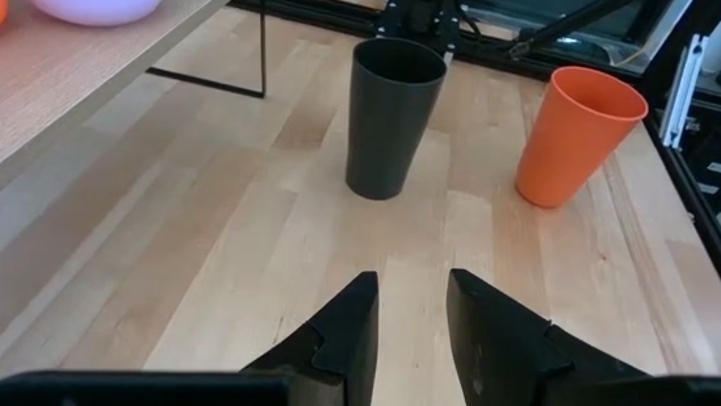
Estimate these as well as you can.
Query: Report the depth difference of the point at (443, 260) with respect to the point at (104, 364).
Result: 10.4 cm
Query: Can you tell me whether the point at (124, 30) or the point at (611, 105) is closer to the camera?
Result: The point at (124, 30)
Query: How far is the black cup at (392, 117) from where the picture was taken?
Result: 34.5 cm
Query: Which is closer to the camera if you compare the point at (41, 9) and the point at (627, 189)?
Result: The point at (41, 9)
Query: distance from camera to the point at (325, 12)?
Result: 67.6 cm
Query: How much distance lies between the point at (124, 30) and the black cup at (392, 117), point to point?
Result: 19.3 cm
